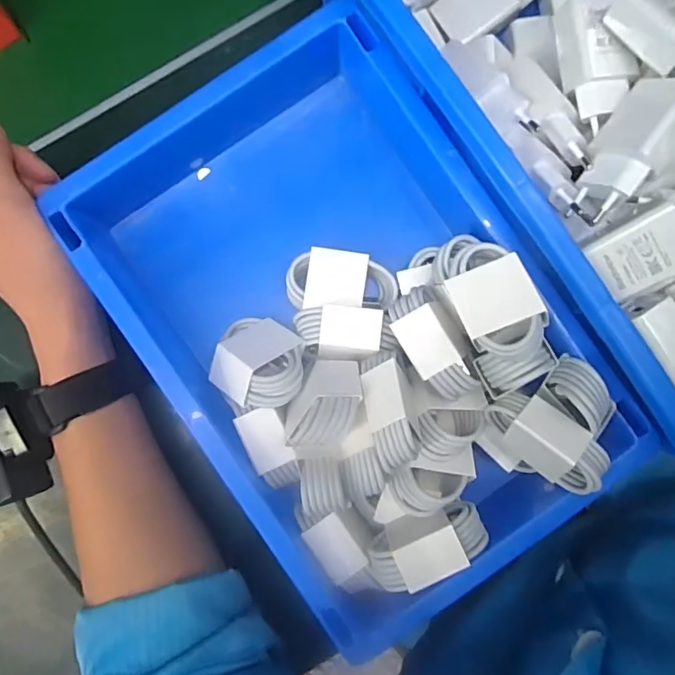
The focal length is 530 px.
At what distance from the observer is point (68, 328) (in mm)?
300

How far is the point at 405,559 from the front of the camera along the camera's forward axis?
28.0cm

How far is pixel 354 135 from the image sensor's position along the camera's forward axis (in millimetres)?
342

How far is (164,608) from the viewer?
11.39 inches

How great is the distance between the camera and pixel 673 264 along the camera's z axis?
259 millimetres

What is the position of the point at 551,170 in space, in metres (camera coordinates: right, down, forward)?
(0.115, -0.090, 0.281)

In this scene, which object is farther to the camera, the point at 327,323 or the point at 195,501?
the point at 195,501

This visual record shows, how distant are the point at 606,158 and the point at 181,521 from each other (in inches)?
12.70

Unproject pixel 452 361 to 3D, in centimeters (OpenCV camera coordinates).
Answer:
(6.2, 1.3, 28.5)

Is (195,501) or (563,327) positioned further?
(195,501)

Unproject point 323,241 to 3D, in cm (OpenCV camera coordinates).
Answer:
(-0.9, -6.6, 36.2)

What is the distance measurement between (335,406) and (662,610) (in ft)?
0.587

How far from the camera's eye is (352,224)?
0.358m

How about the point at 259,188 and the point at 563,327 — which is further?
the point at 259,188

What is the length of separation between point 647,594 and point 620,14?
29.2cm

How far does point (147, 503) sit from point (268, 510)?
78mm

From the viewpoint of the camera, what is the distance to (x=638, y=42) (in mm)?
273

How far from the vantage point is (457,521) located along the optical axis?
29.0 cm

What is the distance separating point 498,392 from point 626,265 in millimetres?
92

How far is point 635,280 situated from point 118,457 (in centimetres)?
29.9

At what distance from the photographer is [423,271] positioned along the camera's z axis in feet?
1.048
